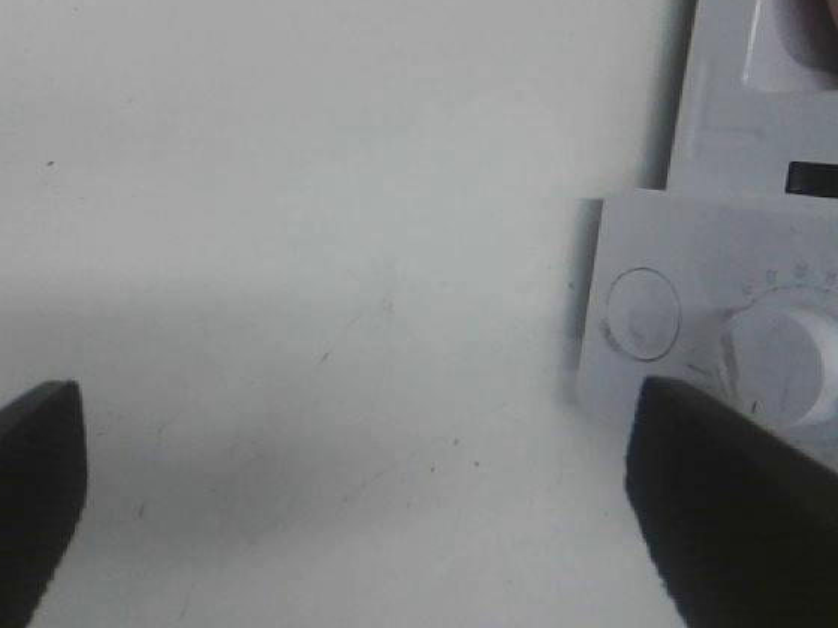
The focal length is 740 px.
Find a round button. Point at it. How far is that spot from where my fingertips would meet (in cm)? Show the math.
Where the fingertips would meet: pixel (359, 433), depth ~ 12.0 cm
Round button: pixel (644, 313), depth ~ 30.1 cm
Ahead = object depth - fingertip depth = 30.1 - 12.0 = 18.1 cm
Right of the fingertips ~ 11.4 cm
Down from the fingertips ~ -0.2 cm
Straight-line distance = sqrt(ahead**2 + right**2 + down**2) = sqrt(18.1**2 + 11.4**2 + (-0.2)**2) = 21.4 cm
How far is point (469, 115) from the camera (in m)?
0.295
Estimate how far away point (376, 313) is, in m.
0.290
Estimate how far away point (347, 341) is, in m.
0.286
